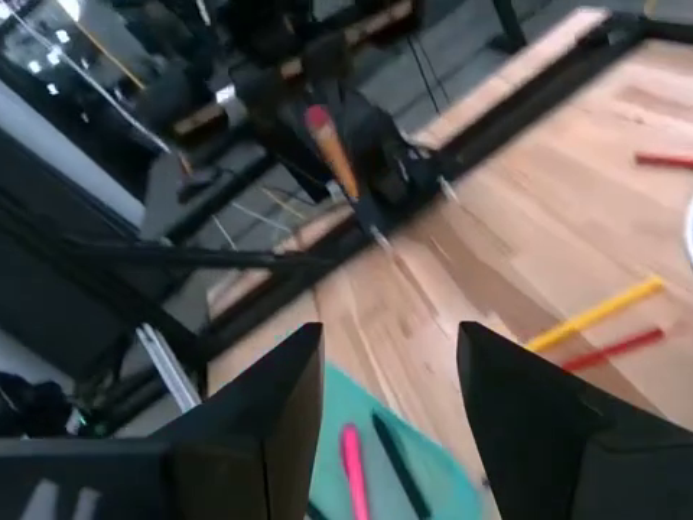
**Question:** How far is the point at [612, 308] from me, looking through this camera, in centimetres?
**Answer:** ~38 centimetres.

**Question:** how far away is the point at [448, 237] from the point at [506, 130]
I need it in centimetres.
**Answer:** ~18 centimetres.

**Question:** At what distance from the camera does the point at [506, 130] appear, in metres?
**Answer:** ~0.62 metres.

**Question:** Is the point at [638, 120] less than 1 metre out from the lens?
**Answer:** Yep.

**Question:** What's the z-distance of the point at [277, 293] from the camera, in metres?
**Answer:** ~0.67 metres.

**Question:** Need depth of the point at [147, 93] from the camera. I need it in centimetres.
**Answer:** ~27 centimetres.

